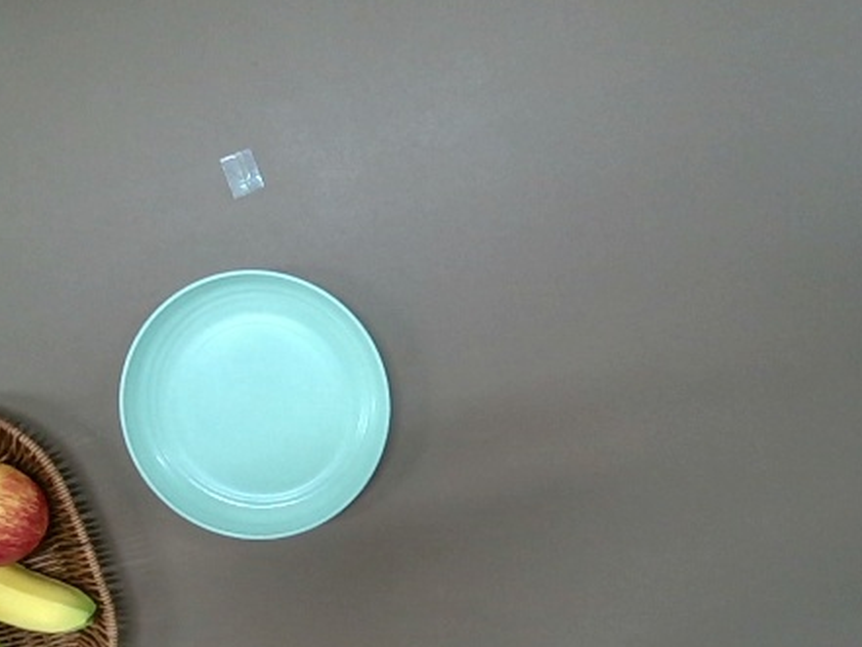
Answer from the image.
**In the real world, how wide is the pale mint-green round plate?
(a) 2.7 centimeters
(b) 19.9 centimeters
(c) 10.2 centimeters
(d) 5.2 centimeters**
b

